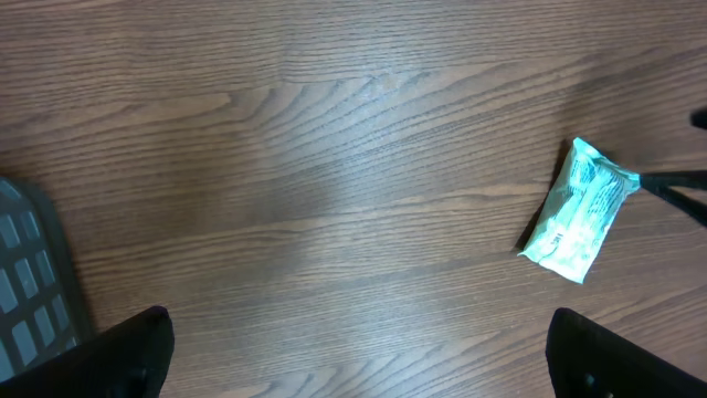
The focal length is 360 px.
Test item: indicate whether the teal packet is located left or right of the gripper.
Right
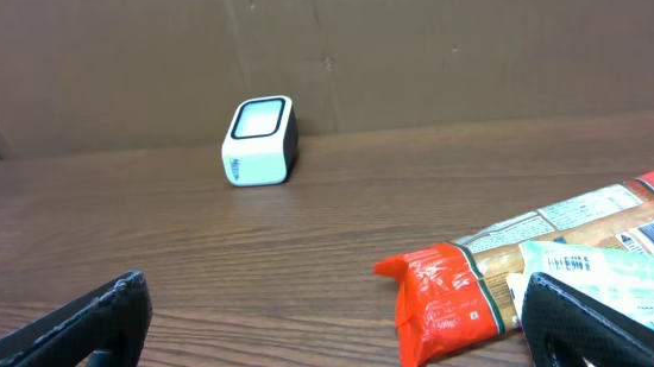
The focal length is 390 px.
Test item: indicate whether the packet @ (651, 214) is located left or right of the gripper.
Right
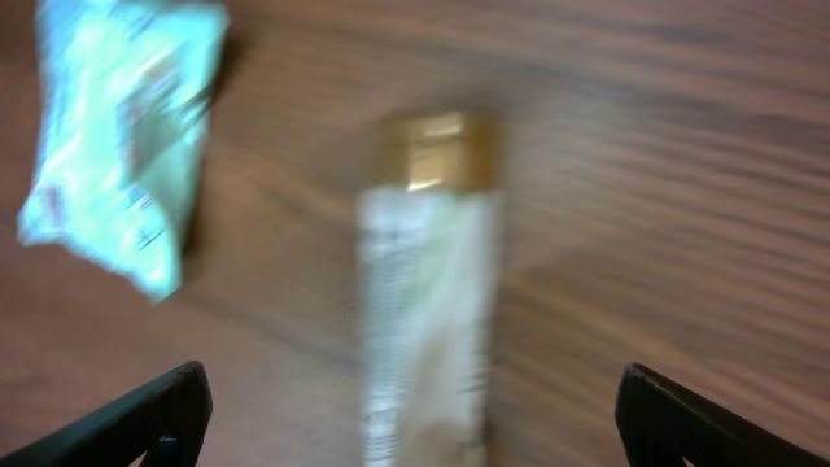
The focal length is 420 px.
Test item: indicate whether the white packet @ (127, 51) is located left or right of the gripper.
Left
